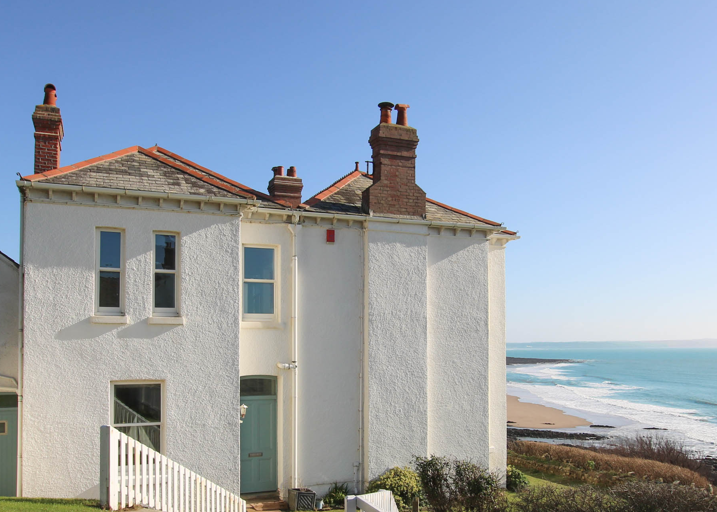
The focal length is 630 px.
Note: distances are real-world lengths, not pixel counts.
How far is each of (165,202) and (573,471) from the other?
1899cm

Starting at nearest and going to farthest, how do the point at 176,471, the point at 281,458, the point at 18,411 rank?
the point at 176,471, the point at 18,411, the point at 281,458

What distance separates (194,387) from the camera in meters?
13.9

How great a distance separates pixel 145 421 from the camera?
537 inches

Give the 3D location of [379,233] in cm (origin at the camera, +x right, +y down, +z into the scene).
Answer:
(56, -54, 1690)

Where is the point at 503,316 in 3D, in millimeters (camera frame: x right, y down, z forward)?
(4405, 1879, 19072)

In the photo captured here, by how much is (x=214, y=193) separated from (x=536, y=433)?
35.5m

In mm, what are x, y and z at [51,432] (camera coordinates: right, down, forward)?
(-6290, 3627, 12684)

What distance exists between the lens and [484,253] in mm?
18116

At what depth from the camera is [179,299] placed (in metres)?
14.1

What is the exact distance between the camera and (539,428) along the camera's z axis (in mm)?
46159

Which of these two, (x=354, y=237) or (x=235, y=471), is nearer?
(x=235, y=471)

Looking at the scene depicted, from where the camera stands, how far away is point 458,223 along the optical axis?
1772 centimetres

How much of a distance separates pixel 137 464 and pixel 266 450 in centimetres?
550

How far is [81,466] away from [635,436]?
132ft

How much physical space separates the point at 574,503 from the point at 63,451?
32.7 ft

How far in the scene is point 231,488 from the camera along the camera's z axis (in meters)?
13.7

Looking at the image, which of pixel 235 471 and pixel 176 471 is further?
pixel 235 471

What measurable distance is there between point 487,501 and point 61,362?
8.97 m

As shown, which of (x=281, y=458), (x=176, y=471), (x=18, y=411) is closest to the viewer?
(x=176, y=471)

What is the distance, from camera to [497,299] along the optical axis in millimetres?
19070

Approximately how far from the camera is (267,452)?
1537 cm

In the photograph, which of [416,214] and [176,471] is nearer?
[176,471]
